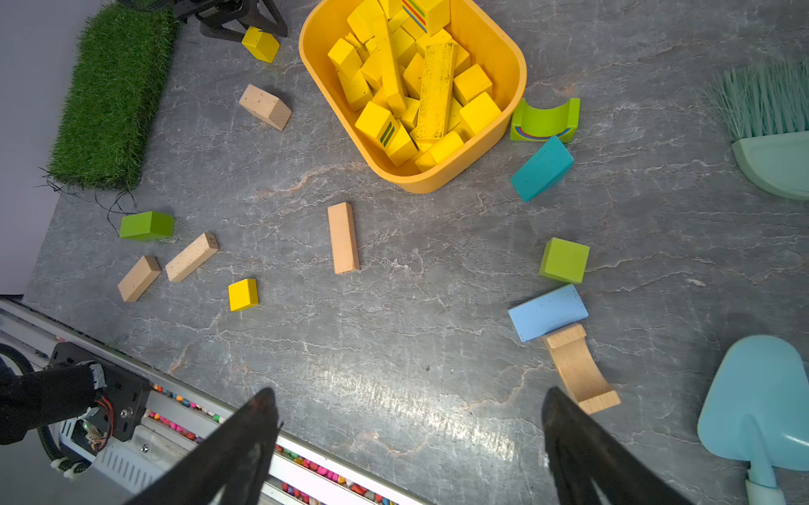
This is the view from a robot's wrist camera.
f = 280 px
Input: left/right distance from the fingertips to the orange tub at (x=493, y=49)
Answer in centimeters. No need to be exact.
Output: 8 centimeters to the right.
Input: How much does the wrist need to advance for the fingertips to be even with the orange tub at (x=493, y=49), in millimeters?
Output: About 261 millimeters.
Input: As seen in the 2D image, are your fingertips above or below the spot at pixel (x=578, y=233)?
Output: Below.
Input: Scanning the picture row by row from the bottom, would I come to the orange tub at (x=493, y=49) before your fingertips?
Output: No.
